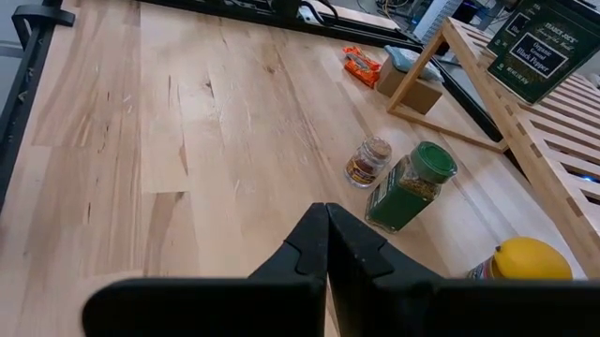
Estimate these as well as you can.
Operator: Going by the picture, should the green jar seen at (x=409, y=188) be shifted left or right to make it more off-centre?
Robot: Right.
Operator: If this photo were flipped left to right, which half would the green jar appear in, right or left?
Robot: Left.
